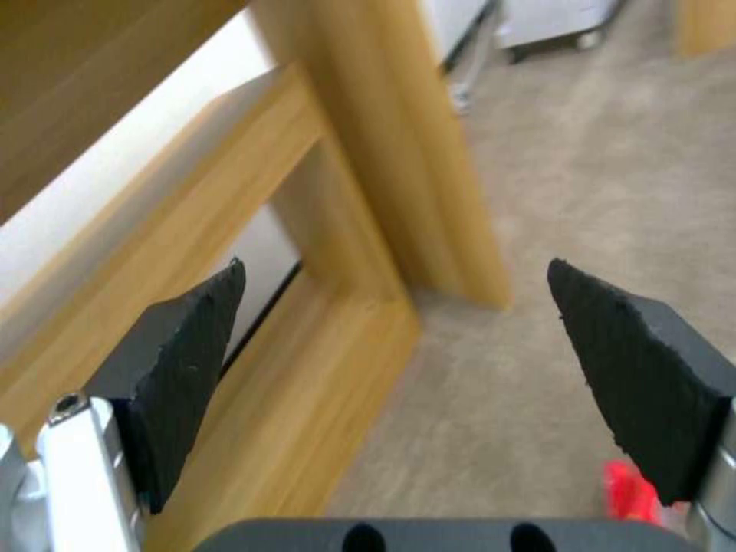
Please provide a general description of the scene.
The photo shows a gripper with two dark, wedge-shaped fingers held open above a mottled grey-brown floor. Light wooden furniture with an open compartment occupies the left side, and a bright red object lies partly hidden near the lower right. A pale object on casters is visible in the background.

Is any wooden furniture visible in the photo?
Yes, wooden furniture is visible in the photo.

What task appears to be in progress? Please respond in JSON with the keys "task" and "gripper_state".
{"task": "moving an open gripper near wooden furniture, with the exact goal unclear", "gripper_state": "open and apparently empty"}

What's the depth of point (x=408, y=381) in this frame? Give it in metres.
0.746 m.

